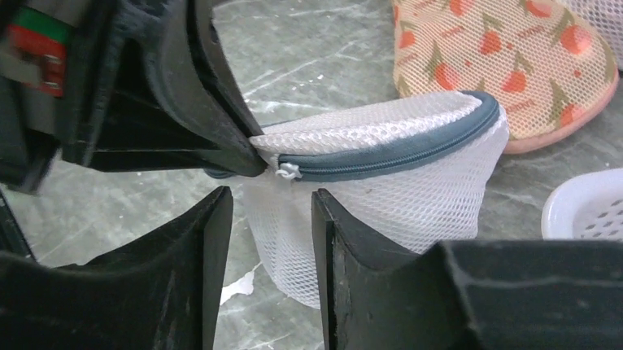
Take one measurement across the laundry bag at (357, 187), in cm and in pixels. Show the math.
True size ≈ 15.4 cm
Opposite edges: (253, 234), (506, 120)
Size in pixels = √((506 - 253)² + (234 - 120)²) = 277 px
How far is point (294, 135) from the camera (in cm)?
15.1
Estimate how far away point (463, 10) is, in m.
0.33
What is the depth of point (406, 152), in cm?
14.4
